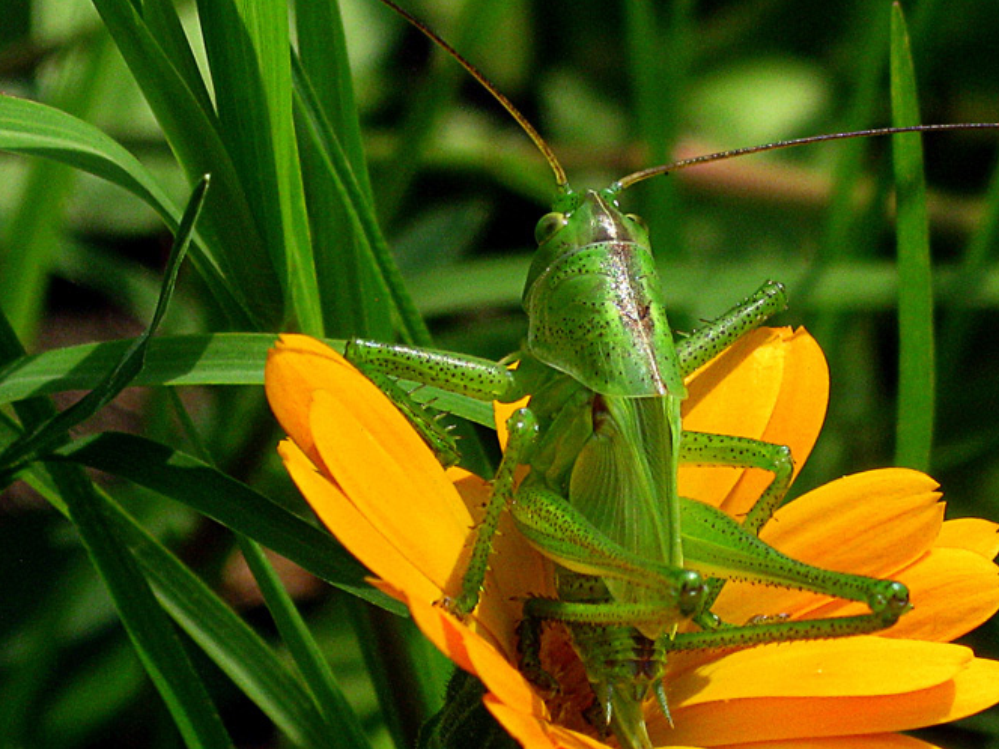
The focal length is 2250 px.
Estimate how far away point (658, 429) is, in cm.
15.0
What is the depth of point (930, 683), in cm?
12.9
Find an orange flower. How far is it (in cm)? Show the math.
Location: (709, 692)
Endpoints: (282, 454), (990, 703)
Size in pixels = √((990 − 282)² + (703 − 454)²) = 751 px
Physical size ≈ 4.5 cm
Distance = focal length × physical size ÷ size in pixels = 2250 × 4.5 ÷ 751 = 13.5 cm
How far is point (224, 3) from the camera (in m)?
0.138
